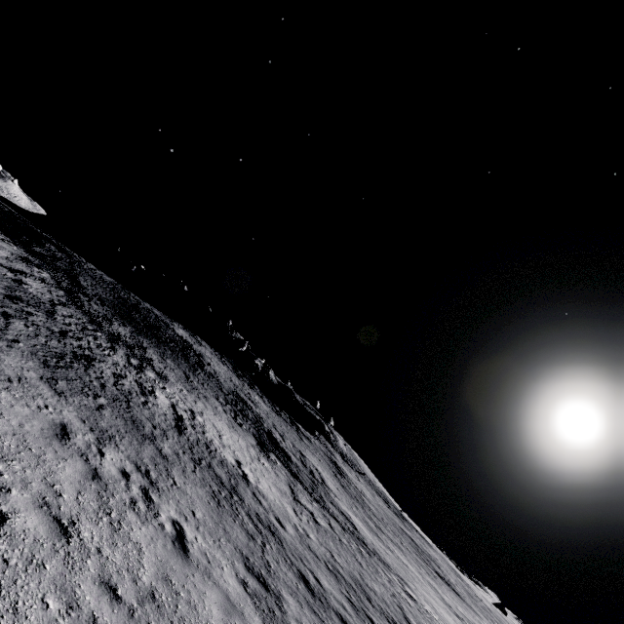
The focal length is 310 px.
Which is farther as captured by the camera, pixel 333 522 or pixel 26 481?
pixel 333 522

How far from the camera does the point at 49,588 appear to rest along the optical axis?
412cm

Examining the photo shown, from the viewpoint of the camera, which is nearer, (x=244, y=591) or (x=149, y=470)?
(x=244, y=591)

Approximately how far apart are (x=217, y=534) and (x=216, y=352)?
47.8 meters

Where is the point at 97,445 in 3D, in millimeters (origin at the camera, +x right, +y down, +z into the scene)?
(-5873, 3652, 8562)

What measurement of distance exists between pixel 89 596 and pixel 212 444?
1325cm

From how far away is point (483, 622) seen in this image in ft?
119

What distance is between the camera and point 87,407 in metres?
10.1

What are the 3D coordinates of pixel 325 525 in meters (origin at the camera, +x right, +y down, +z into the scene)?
(0.85, 13.68, 20.03)

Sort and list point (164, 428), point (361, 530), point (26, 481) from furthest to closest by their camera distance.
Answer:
point (361, 530) > point (164, 428) > point (26, 481)

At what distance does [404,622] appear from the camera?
14727 mm

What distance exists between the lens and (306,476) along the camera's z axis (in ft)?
97.8

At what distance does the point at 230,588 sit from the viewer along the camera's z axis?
23.6 feet

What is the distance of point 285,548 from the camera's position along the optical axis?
12023 millimetres

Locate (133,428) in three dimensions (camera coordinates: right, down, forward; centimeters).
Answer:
(-645, 420, 1125)

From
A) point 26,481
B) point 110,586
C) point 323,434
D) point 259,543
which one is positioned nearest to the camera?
point 110,586

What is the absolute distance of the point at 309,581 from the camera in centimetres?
1098

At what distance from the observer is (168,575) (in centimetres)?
603

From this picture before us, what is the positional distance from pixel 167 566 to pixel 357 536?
22.8m

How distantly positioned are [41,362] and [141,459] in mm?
4951

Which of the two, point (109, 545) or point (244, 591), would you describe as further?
point (244, 591)

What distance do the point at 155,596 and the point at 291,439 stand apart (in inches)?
1410

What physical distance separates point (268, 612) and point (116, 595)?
438cm
